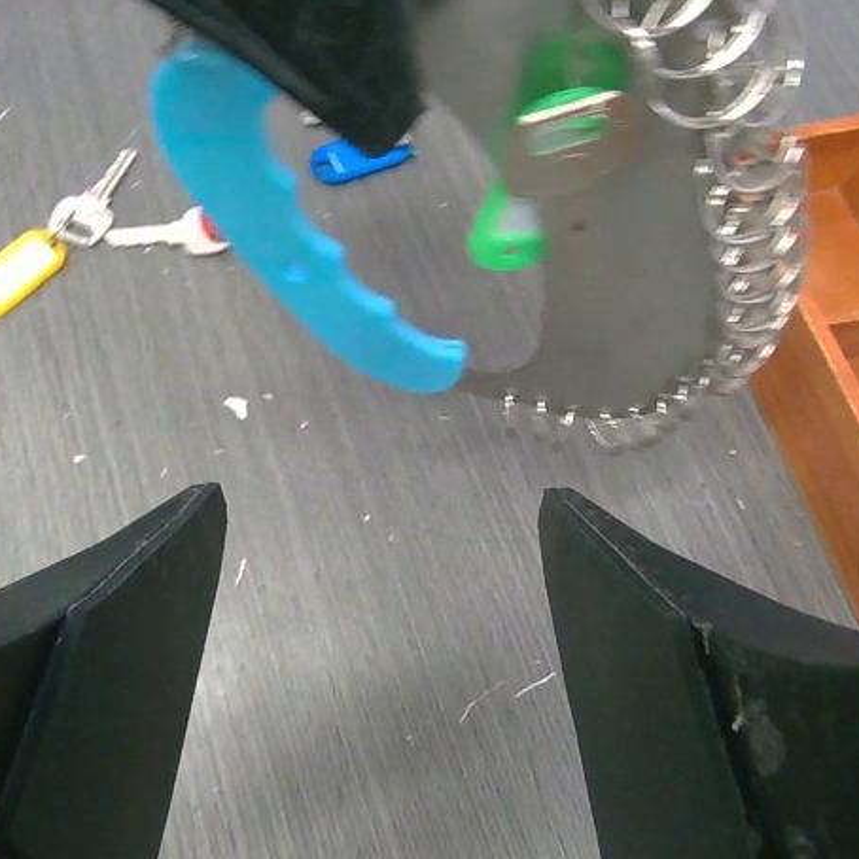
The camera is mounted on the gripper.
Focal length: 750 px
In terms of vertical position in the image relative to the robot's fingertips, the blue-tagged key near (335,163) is further up.
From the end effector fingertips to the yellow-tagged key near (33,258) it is 9.1 in.
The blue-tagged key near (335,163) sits 9.0 in from the gripper's fingertips.
